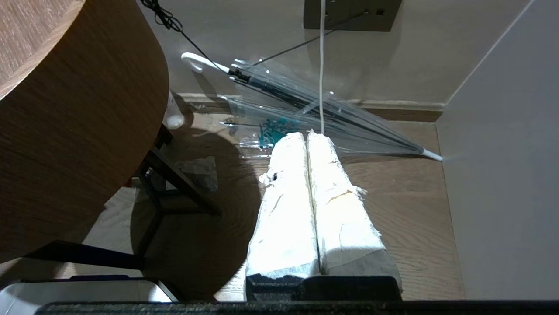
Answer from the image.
From the surface at 403,161 to the wooden floor at 415,210 it is 13.6 cm.
In the real scene, the surface at 546,159 and the surface at 145,174 are separated by 84.1 cm, point to point.
From the lens, the surface at 546,159 is about 43.4 cm away.
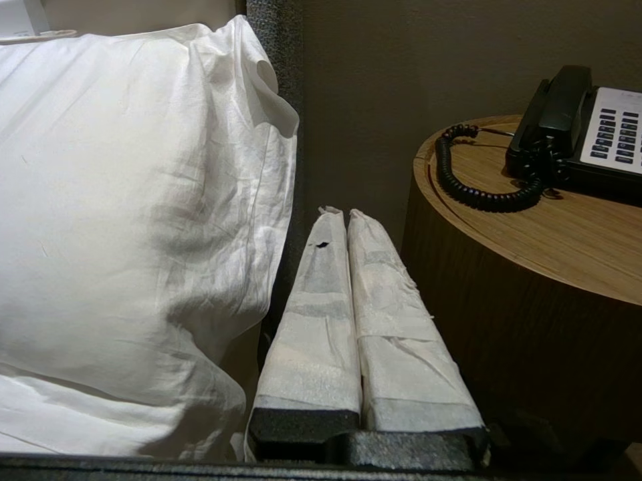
From the surface at 220,183 to the pillow at 77,201 it is 12.0 cm.
In the real scene, the surface at 198,258 and the surface at 124,369 are separated by 9.6 cm, point to point.
From the lens, the pillow at 77,201 is about 28.8 cm away.
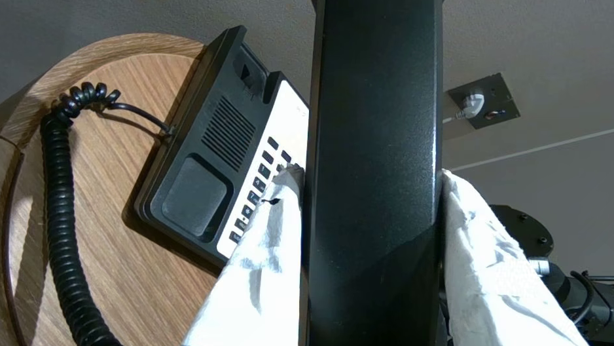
From the surface at 381,174 to the phone handset at 373,158 it is 0.4 cm.
In the real scene, the surface at 382,32 and the surface at 150,321 are separated by 30.4 cm, point to point.
From the lens, the phone handset at 373,158 is about 10.3 cm away.
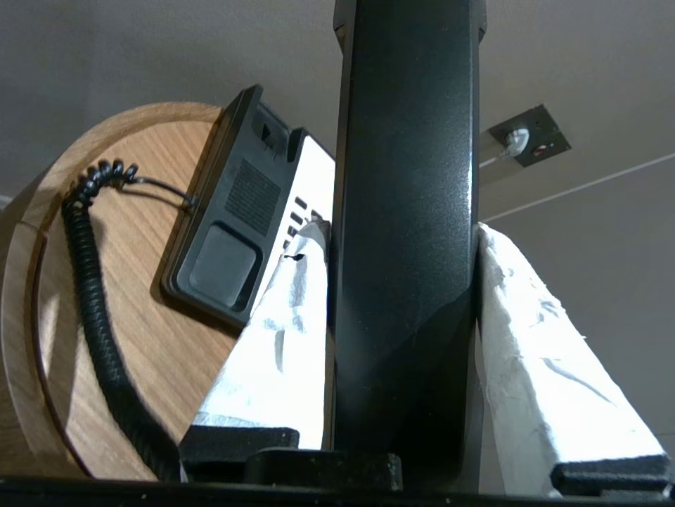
From the surface at 241,234 to the phone handset at 404,246 it is 30.4 cm.
In the real scene, the surface at 452,48 and the surface at 349,91 are separated by 2.6 cm, point to point.
From the lens, the surface at 452,48 is about 10.7 cm away.
